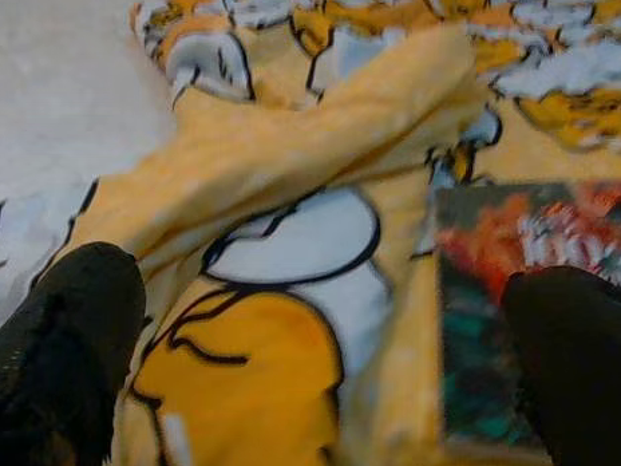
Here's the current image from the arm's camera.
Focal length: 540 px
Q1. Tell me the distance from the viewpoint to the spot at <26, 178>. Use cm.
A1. 47.3cm

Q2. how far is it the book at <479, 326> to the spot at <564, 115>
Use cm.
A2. 26.4cm

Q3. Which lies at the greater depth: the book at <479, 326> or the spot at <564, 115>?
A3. the spot at <564, 115>

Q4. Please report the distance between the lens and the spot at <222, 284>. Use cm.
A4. 30.4cm

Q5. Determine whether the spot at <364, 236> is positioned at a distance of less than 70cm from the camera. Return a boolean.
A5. true

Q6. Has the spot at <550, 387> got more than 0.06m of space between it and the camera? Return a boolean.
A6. true

